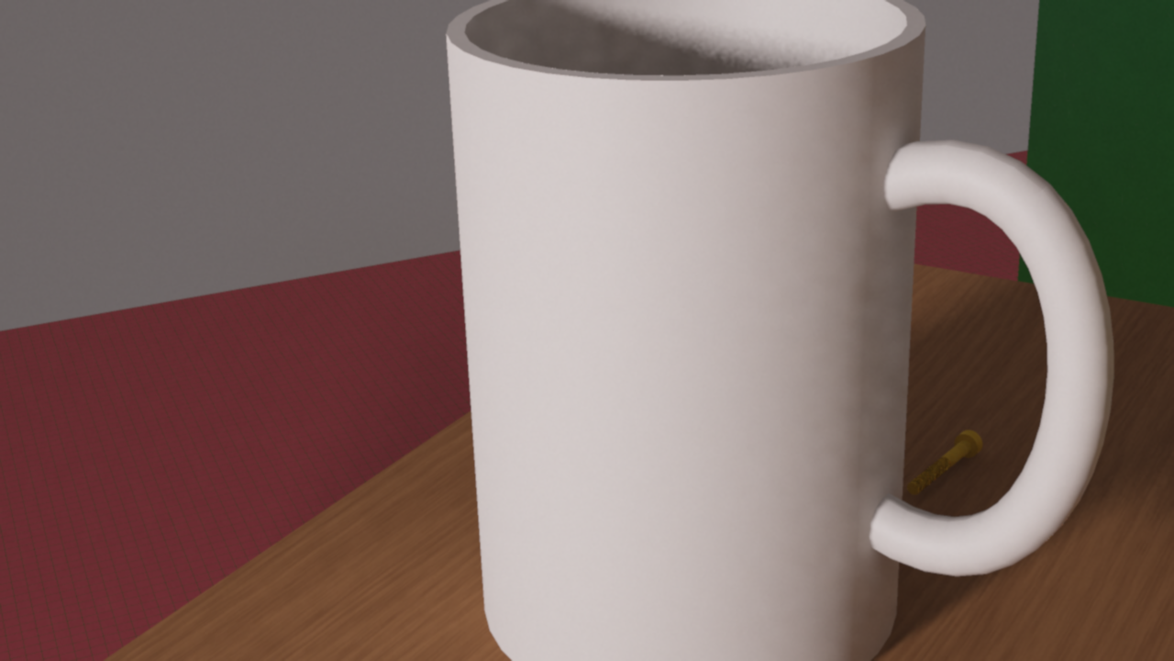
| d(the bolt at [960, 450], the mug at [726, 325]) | 12.6 cm |
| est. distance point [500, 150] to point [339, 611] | 10.7 cm |
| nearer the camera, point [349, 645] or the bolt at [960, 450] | point [349, 645] |
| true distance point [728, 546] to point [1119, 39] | 295.4 cm |
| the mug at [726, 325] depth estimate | 25.1 cm |
